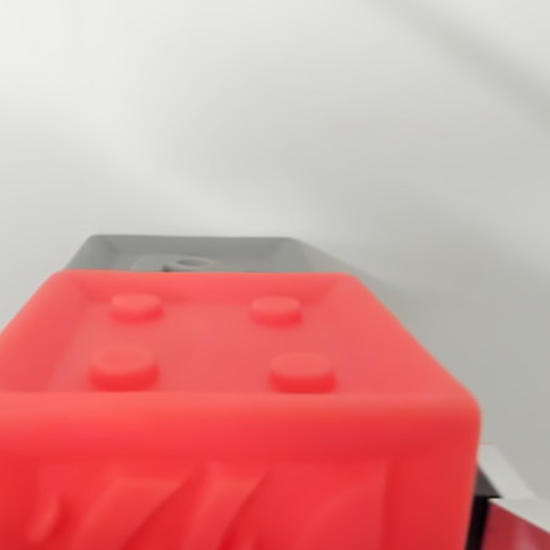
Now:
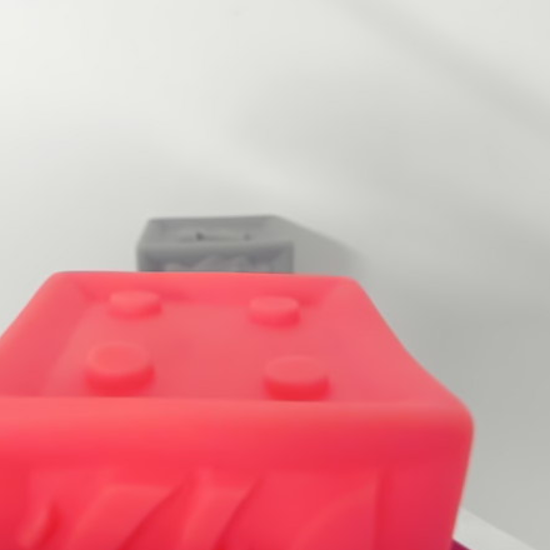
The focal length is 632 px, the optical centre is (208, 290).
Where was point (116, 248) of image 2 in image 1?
[37, 279]
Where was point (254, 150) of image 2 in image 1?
[265, 131]
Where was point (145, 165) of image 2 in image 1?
[85, 148]
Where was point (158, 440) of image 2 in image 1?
moved
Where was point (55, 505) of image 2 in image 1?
moved
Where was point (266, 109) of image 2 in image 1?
[288, 63]
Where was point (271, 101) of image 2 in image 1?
[297, 50]
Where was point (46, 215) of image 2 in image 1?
out of view
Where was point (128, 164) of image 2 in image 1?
[56, 145]
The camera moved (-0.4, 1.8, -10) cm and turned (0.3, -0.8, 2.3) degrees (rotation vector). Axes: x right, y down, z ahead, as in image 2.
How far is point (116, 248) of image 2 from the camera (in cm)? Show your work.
Same point in image 1: (37, 279)
Lens distortion: small
Without the rotation = (37, 279) rotated by (-0.3, 0.8, -2.3) degrees = (46, 289)
Shift in x = 46 - 116 = -70 px
Pixels from centre = 46 - 208 = -162 px
Depth = (focal length × move right - pixels from centre × move ahead) / shift = (632 × (-0.4) - (-162) × (-10)) / (-70) = (-252.8 - 1620) / (-70) = -1872.8 / (-70) = 26.8 cm
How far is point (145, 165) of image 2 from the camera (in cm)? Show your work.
Same point in image 1: (85, 148)
Lens distortion: small
Without the rotation = (85, 148) rotated by (-0.3, 0.8, -2.3) degrees = (89, 157)
Shift in x = 89 - 145 = -56 px
Pixels from centre = 89 - 208 = -119 px
Depth = (focal length × move right - pixels from centre × move ahead) / shift = (632 × (-0.4) - (-119) × (-10)) / (-56) = (-252.8 - 1190) / (-56) = -1442.8 / (-56) = 25.8 cm
